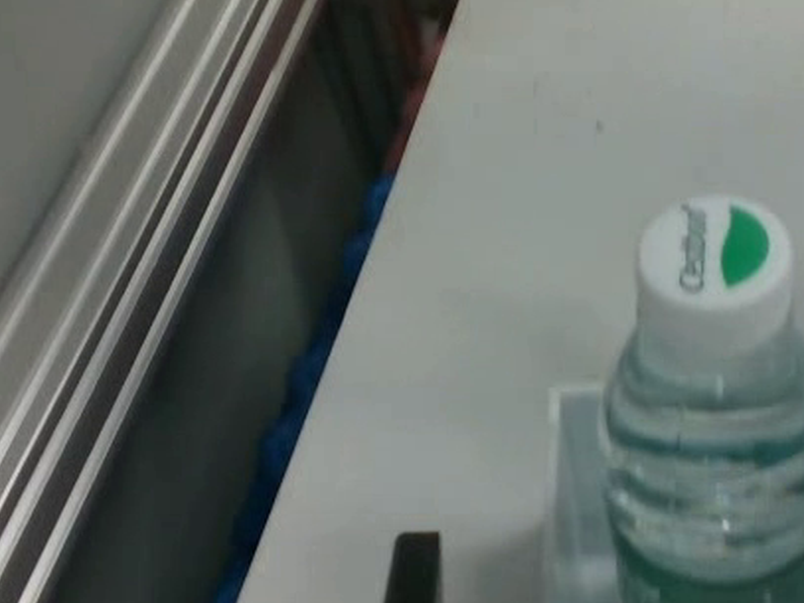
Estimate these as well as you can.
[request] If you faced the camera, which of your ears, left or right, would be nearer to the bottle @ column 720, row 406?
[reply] left
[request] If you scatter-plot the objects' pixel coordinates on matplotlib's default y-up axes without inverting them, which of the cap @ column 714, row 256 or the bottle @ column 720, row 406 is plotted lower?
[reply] the cap
